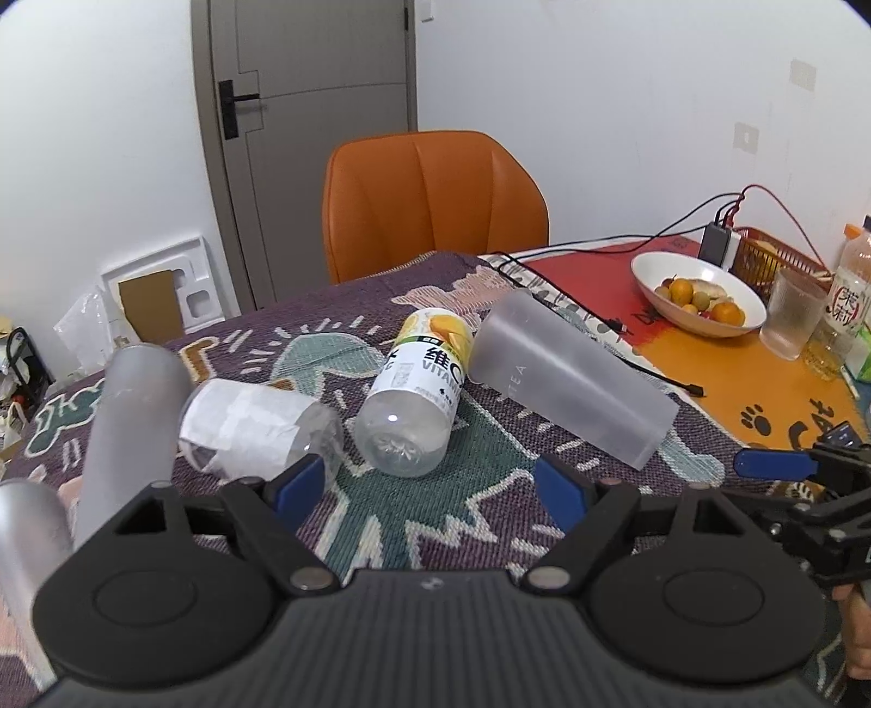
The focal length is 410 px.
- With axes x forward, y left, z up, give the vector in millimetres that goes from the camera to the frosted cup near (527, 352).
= (283, -69, 8)
